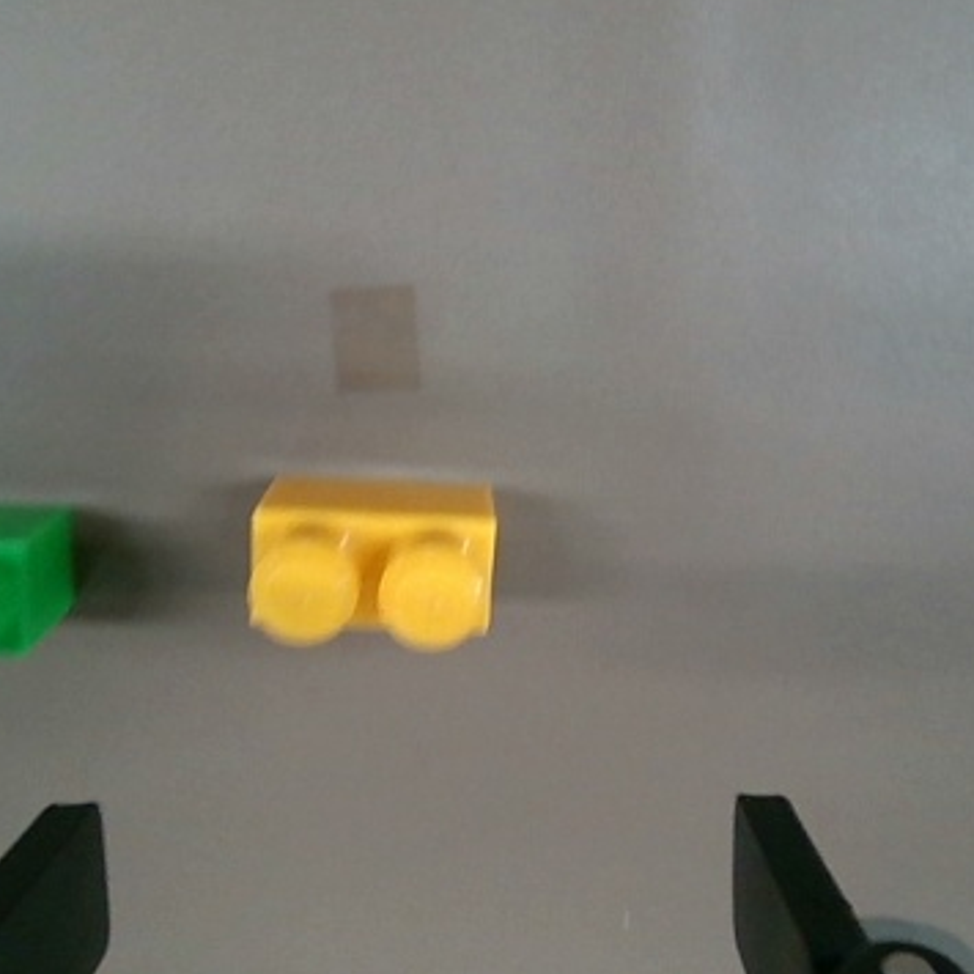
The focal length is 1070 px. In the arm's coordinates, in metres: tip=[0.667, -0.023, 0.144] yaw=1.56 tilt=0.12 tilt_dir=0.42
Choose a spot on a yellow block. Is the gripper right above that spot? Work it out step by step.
Yellow block: at (374, 563)
Spot straight below the gripper: (429, 594)
Gap right in the picture ≈ -0.015 m
Gap up in the picture ≈ 0.003 m
Picture right, in the arm's axes = (cos(yaw), sin(yaw)) = (cos(1.56), sin(1.56)) = (0.011, 1.000)
Picture up, in the arm's axes = (-sin(yaw), cos(yaw)) = (-1.000, 0.011)
Move = gap right * picture right + gap up * picture up = -0.015 * (0.011, 1.000) + 0.003 * (-1.000, 0.011) = (-0.003, -0.015) m
Goal = tip + move = (0.667, -0.023) + (-0.003, -0.015) = (0.664, -0.038) m
Length of the move = sqrt((-0.003)^2 + (-0.015)^2) = 0.015 m
Lined up (within 0.02 m)? 0.015 < 0.02, so yes
